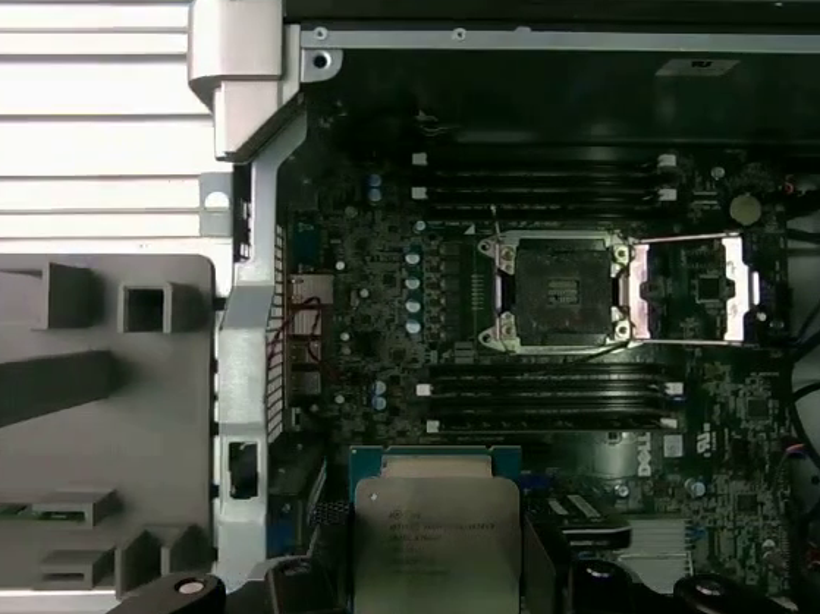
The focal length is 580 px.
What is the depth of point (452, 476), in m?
0.15
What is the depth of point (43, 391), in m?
0.29
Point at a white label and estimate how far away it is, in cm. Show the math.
Position in the image: (675, 68)
Endpoints: (662, 67), (734, 67)
Span in the image = 734 - 662 = 72 px
Actual span ≈ 3.1 cm
Depth = focal length * actual span / span in the image = 580 * 3.1 / 72 = 25.0 cm
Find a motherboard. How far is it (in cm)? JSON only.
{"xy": [581, 312], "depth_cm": 35.3}
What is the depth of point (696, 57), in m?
0.23
